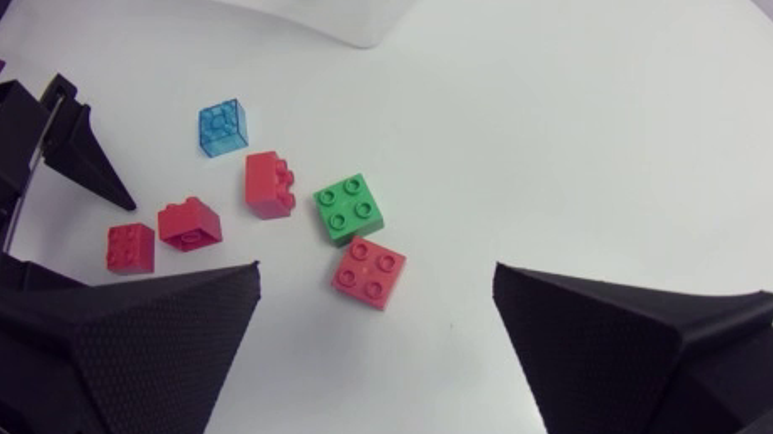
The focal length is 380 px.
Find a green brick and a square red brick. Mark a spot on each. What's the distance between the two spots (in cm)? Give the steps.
Green brick: pixel (352, 206), depth ≈ 21.9 cm
Square red brick: pixel (367, 271), depth ≈ 20.2 cm
Gap across the image ≈ 3.6 cm
Depth gap = 21.9 − 20.2 = 1.7 cm
Total distance = √(gap across the image² + depth gap²) = √(3.6² + 1.7²) = 4.0 cm
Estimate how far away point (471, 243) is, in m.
0.224
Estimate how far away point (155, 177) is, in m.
0.258
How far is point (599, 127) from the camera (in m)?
0.252
